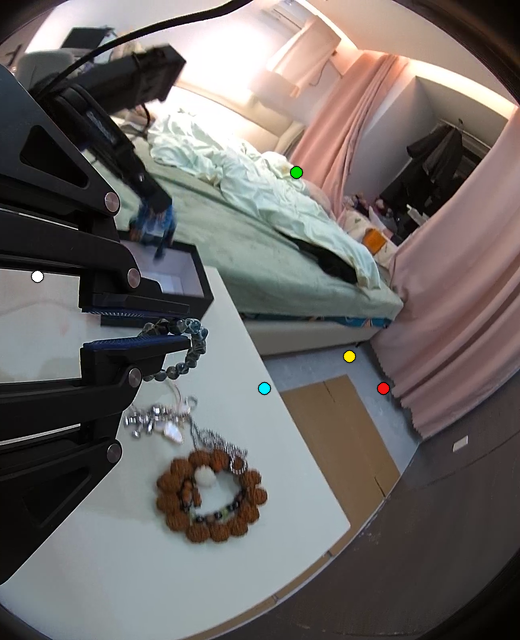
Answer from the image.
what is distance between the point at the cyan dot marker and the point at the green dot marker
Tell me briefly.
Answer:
Straight line: 1.46 m.
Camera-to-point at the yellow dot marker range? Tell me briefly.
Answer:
Close to 1.39 m.
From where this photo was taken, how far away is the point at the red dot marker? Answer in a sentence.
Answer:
Its depth is about 1.36 m.
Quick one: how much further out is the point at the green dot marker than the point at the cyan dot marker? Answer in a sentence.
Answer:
That's about 1.01 m.
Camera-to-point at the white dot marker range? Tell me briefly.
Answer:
Estimated at 0.21 m.
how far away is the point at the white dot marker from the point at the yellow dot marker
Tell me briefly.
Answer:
Straight line: 1.49 m.
